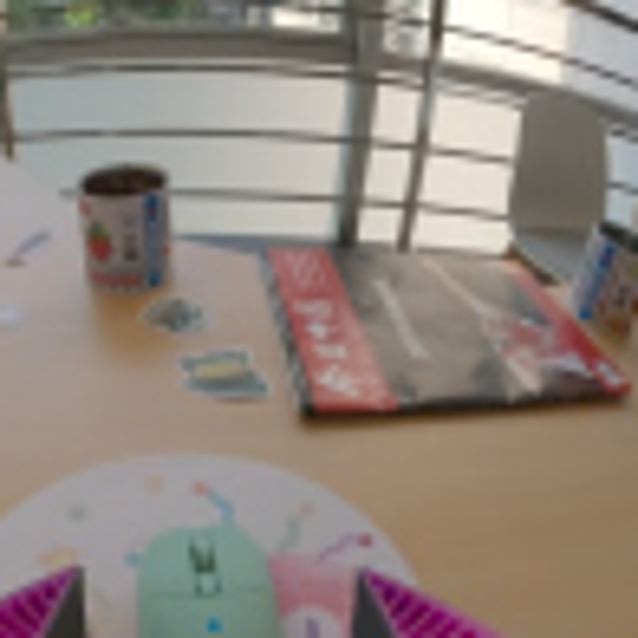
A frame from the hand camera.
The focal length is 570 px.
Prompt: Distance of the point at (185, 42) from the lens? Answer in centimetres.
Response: 157.6

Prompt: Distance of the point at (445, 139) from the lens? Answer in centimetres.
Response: 181.8

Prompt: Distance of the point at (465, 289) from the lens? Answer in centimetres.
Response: 50.2

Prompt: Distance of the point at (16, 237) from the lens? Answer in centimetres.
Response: 50.1

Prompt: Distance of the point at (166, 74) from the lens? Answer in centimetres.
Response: 159.6

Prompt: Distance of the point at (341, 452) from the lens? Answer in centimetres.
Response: 33.1

